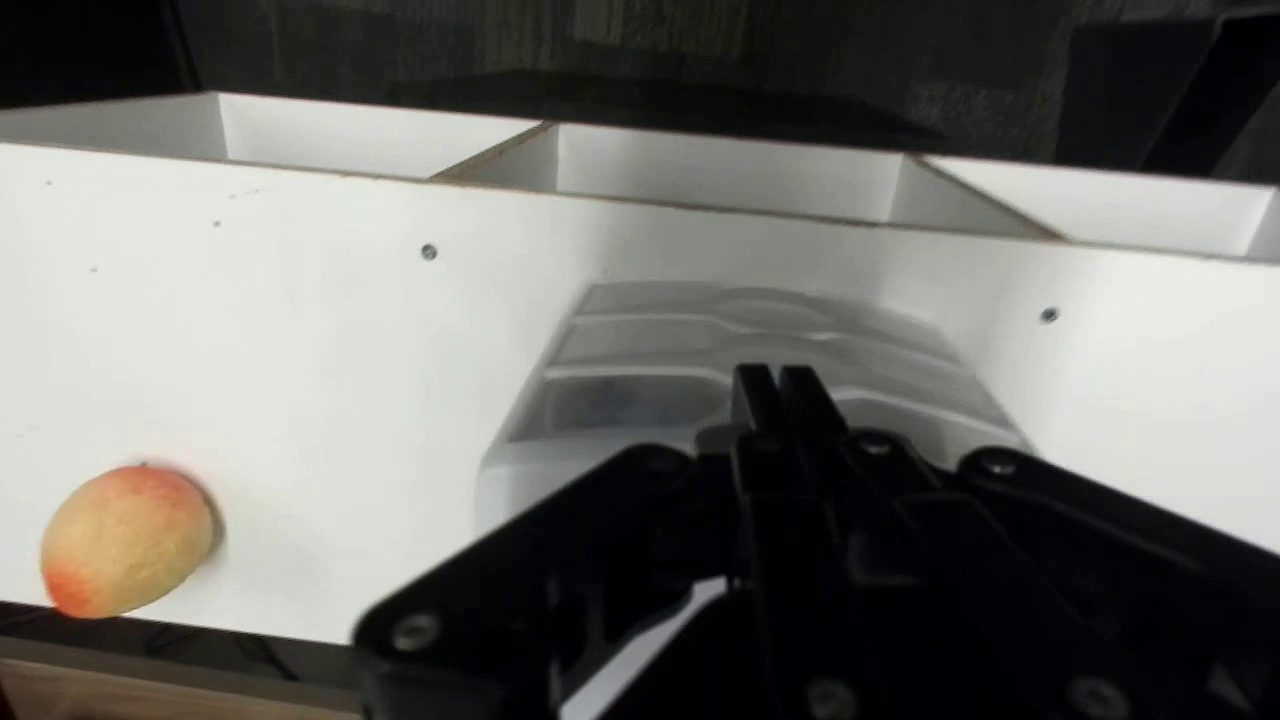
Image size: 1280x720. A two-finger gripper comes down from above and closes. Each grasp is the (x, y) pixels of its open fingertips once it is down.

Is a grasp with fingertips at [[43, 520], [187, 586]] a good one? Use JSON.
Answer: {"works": true}

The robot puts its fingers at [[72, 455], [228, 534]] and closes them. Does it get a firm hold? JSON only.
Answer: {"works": false, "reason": "slips"}

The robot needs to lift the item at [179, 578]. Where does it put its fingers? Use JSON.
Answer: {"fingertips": [[40, 509], [195, 583]]}

